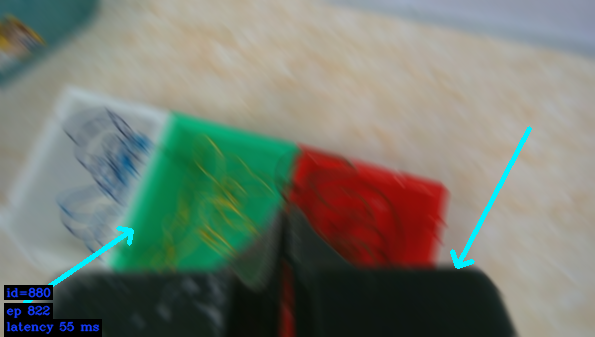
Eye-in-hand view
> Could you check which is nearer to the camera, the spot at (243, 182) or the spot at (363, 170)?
That would be the spot at (363, 170).
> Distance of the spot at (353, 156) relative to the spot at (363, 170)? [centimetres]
It comes to 8.8 cm.
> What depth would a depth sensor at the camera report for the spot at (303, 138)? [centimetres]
Roughly 34.0 cm.
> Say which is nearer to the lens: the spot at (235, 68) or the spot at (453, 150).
It looks like the spot at (453, 150) is nearer.
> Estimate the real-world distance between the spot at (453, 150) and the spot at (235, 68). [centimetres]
Straight line: 26.8 cm.
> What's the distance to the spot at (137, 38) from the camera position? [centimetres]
The spot at (137, 38) sits about 40.2 cm away.
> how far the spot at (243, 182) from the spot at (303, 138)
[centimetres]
Just about 8.2 cm.
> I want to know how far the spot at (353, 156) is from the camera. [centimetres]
The depth is 32.8 cm.
